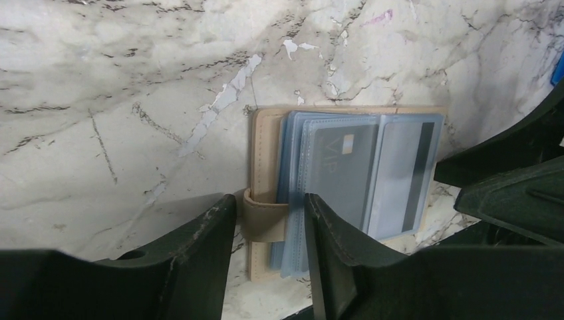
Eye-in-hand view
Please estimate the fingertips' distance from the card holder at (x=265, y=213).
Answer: Estimated at 8 millimetres.
